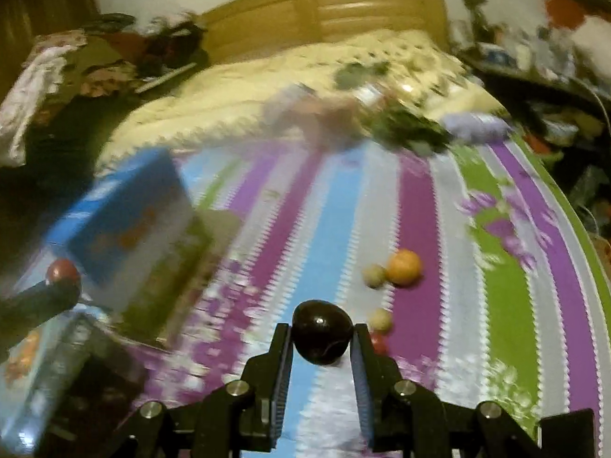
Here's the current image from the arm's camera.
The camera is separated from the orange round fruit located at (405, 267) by 310 mm.
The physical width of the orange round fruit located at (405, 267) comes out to 40 mm.
